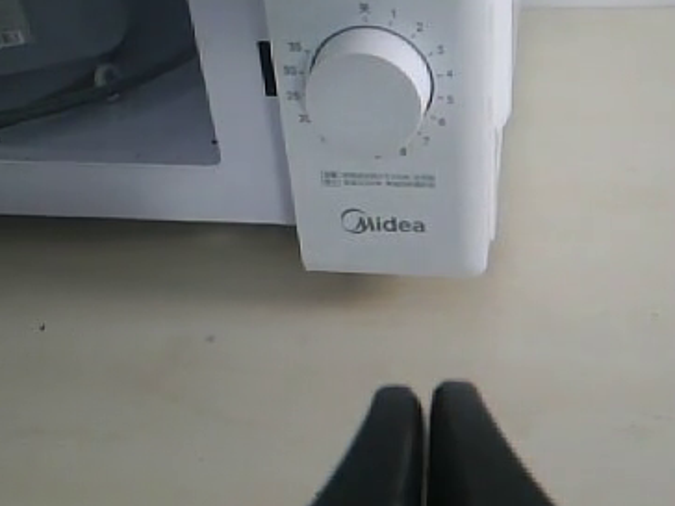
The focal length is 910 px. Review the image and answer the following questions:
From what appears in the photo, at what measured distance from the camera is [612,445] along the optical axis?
32.9 centimetres

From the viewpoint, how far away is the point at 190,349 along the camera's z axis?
0.396 metres

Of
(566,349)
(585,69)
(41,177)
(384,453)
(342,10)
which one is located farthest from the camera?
(585,69)

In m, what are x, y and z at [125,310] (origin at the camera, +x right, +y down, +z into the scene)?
(-0.093, 0.025, 0.419)

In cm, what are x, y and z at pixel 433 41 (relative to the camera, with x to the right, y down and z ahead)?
(3.3, -7.4, 31.5)

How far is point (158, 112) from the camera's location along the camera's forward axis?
0.450m

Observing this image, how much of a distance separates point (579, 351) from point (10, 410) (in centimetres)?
22.7

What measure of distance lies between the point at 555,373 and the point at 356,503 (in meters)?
0.287

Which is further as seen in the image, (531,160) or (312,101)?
(531,160)

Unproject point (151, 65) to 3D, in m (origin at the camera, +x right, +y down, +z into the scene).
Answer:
(-0.095, -0.096, 0.478)

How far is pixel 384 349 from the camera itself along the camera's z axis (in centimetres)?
38.1

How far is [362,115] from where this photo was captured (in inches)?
12.85

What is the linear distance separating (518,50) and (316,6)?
302 mm

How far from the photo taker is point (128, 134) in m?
0.439

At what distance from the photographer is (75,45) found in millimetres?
469

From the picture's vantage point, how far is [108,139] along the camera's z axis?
43.8 centimetres

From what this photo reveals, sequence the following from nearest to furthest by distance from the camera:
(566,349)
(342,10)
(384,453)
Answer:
(384,453) → (342,10) → (566,349)

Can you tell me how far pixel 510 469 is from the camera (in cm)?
9.3

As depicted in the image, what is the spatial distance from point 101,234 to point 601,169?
257 millimetres

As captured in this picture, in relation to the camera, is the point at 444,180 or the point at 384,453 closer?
the point at 384,453

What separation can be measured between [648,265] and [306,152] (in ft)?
0.546

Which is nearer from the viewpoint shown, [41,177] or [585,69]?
[41,177]

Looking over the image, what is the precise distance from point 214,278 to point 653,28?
356 mm
